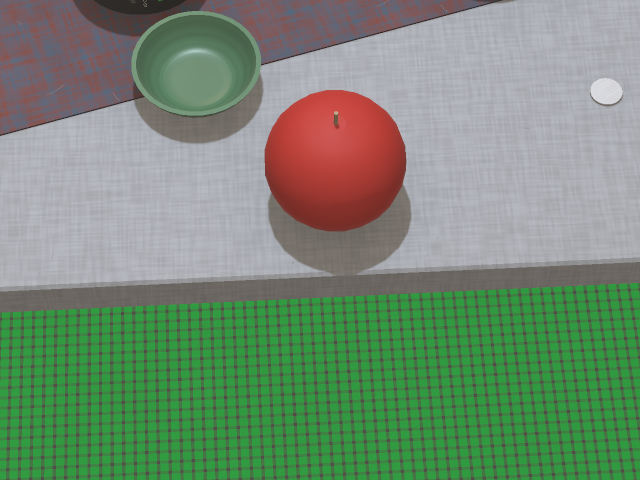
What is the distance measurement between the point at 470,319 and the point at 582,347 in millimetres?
113

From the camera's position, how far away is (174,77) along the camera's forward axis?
1.311 metres

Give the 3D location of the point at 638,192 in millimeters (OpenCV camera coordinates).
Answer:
(192, -29, 1275)

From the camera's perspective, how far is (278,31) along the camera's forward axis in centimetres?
133.6

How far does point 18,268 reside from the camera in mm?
1245

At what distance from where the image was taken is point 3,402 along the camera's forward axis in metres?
2.037

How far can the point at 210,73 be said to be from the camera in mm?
1313

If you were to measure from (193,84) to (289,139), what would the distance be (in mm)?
122

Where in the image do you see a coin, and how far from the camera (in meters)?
(606, 92), 1.311 meters

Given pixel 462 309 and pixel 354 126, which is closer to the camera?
pixel 354 126

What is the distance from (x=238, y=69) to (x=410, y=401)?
0.785 m

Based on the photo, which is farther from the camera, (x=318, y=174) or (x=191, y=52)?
(x=191, y=52)

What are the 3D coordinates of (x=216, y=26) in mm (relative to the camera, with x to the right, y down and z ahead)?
(-65, -133, 1318)

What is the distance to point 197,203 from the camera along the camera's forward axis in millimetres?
1269

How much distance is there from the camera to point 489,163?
128.5 cm

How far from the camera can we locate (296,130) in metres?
1.210

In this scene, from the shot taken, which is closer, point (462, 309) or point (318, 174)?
point (318, 174)

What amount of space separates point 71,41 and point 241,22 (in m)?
0.108
